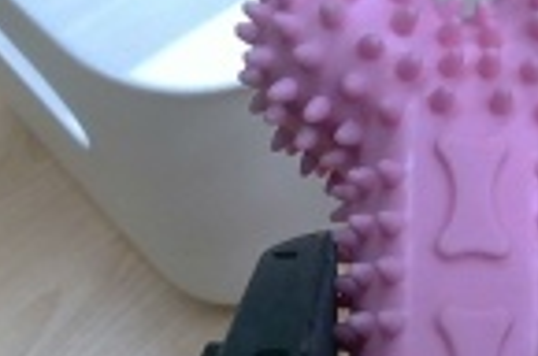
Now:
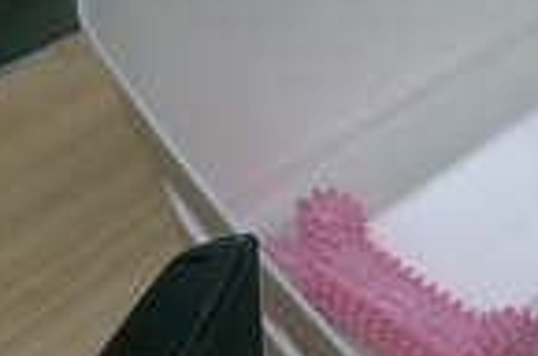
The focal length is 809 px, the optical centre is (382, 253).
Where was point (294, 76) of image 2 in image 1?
out of view
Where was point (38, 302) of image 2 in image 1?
out of view
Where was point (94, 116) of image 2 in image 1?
out of view
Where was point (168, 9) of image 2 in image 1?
out of view
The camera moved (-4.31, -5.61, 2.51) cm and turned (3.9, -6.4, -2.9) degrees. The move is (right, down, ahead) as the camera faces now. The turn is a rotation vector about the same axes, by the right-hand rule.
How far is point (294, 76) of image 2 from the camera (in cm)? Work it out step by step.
In image 1: out of view, so can't triangulate
Depth by eye ~ 31.5 cm
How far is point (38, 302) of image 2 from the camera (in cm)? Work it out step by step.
In image 1: out of view, so can't triangulate
Depth by eye ~ 32.7 cm
